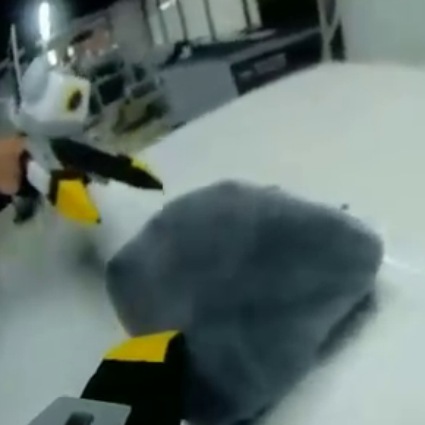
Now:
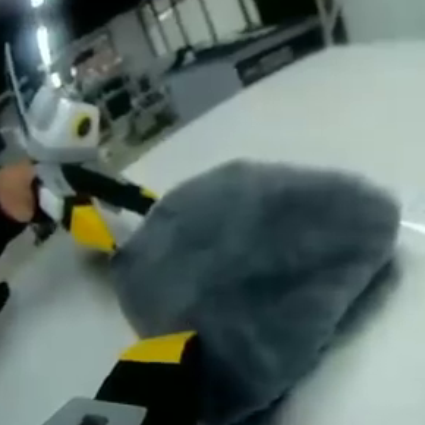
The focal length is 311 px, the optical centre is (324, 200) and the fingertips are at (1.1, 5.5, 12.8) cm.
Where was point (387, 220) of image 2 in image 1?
[370, 257]
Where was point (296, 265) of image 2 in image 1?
[284, 290]
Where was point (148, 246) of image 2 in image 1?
[143, 256]
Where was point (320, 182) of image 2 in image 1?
[309, 215]
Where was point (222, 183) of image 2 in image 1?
[216, 203]
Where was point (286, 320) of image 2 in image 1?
[273, 340]
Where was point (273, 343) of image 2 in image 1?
[260, 358]
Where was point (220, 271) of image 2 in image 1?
[212, 288]
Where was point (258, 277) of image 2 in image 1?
[248, 297]
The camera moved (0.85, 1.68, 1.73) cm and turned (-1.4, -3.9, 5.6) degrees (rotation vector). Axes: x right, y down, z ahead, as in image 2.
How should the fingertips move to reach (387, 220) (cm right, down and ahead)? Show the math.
Same point in image 1: (370, 257)
Lens distortion: small
Without the rotation = (370, 257) rotated by (1.4, 3.9, -5.6) degrees = (397, 244)
Parallax in y = 244 - 220 = 24 px
Pixels from centre = 244 - 200 = 44 px
Depth = (focal length * move down - pixels from centre * move ahead) / parallax = (311 * 1.68 - 44 * 1.73) / 24 = (522.48 - 76.12) / 24 = 446.36 / 24 = 18.6 cm
Right of the camera = (x - centre x) * depth / focal length = (387 - 324) * 18.6 / 311 = 3.8 cm
Down from the camera = (y - centre y) * depth / focal length = (220 - 200) * 18.6 / 311 = 1.2 cm
Offset = (right, down, depth) - fingertips = (3.8, 1.2, 18.6) - (1.1, 5.5, 12.8) = (2.7, -4.3, 5.8) cm
Between the fingers? no
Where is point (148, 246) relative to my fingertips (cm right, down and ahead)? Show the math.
Same point in image 1: (143, 256)
Lens distortion: too large to triangulate
Depth by eye ~ 20.9 cm
Right of the camera ~ -13.5 cm
Down from the camera ~ 3.5 cm
Offset = (right, down, depth) - fingertips = (-13.5, 3.5, 20.9) - (1.1, 5.5, 12.8) = (-14.6, -2.0, 8.1) cm
Between the fingers? no
